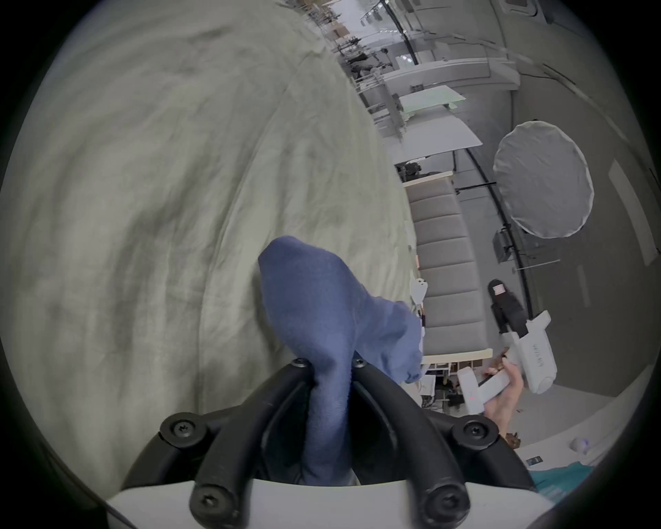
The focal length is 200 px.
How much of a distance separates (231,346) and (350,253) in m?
0.176

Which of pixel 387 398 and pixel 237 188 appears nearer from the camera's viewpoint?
pixel 387 398

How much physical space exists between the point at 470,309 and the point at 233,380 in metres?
1.096

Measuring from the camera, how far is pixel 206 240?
0.269 ft

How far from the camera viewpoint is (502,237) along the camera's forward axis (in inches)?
193.30

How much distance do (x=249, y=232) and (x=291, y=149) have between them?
0.097m

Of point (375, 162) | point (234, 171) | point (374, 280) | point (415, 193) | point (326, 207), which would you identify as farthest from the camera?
point (415, 193)

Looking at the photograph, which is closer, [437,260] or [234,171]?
[234,171]

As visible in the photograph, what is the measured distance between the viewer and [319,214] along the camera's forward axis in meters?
0.185

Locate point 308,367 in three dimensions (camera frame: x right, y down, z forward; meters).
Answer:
(-0.011, 0.049, 0.086)

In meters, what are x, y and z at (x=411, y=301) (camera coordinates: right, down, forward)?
(0.293, 0.132, 0.665)

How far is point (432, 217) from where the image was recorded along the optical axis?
1100 mm

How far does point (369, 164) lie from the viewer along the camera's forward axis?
17.27 inches

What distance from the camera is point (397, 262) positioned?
0.516m

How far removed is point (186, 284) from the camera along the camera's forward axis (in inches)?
2.78

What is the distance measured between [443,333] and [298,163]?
1036 millimetres

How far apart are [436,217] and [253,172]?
1.226 metres

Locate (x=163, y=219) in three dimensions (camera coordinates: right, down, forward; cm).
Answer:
(-7.2, -2.0, 6.3)

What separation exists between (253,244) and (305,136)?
14.6 cm

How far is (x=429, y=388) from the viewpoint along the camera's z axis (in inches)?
71.94

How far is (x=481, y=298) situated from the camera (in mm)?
833

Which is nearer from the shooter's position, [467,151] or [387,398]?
[387,398]

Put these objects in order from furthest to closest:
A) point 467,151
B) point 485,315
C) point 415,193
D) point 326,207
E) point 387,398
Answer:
point 467,151
point 415,193
point 485,315
point 326,207
point 387,398
